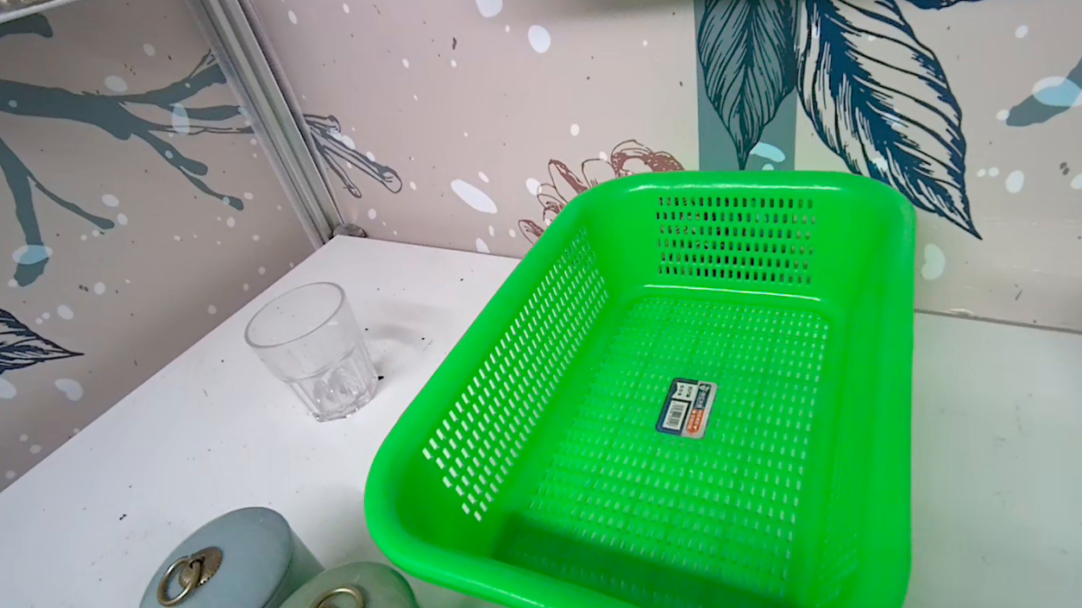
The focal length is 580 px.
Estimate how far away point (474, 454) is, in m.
0.376
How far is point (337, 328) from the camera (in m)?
0.470
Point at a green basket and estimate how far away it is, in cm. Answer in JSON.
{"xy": [718, 550], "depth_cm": 34.8}
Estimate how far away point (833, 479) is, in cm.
35.5
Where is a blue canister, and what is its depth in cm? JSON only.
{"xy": [217, 590], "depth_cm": 28.9}
